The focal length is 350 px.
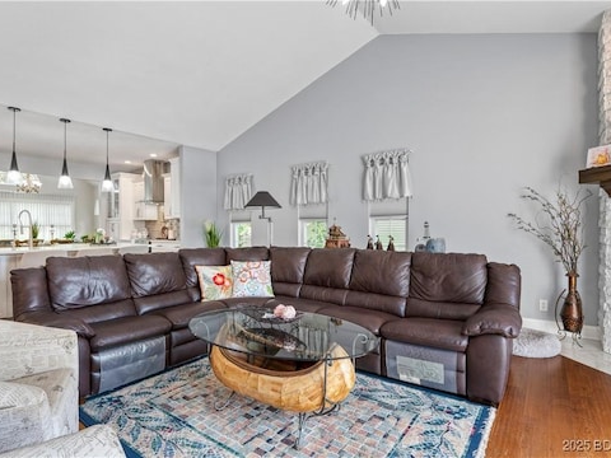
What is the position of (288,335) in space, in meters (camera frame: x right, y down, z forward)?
(-0.11, 0.70, 2.30)

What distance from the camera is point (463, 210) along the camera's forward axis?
168 inches

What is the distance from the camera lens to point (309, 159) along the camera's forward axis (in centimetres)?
562

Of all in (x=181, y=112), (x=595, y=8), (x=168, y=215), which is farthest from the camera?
(x=168, y=215)

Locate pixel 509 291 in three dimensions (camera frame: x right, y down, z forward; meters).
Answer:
(1.68, 0.52, 2.87)

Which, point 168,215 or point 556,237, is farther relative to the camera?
point 168,215

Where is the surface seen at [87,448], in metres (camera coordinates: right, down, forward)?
(-0.61, 0.61, 0.98)

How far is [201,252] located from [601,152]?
4.16 m

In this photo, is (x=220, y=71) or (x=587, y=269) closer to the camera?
(x=587, y=269)

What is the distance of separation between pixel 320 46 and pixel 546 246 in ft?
12.4

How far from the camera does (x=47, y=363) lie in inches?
70.6

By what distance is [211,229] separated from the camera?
6.47 meters

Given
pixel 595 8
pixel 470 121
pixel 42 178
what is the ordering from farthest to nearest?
pixel 42 178 > pixel 470 121 > pixel 595 8

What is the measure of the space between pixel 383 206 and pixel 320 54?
236 centimetres

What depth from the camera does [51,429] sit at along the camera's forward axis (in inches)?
51.7

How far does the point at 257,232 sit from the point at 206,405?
163 inches

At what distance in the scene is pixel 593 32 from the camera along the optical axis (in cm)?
361

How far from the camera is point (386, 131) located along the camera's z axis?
191 inches

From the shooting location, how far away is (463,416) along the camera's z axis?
7.21ft

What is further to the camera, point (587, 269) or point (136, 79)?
point (136, 79)

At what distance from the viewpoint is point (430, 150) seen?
4484mm

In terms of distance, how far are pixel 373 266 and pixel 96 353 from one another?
244 cm

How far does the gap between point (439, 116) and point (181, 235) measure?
15.2ft
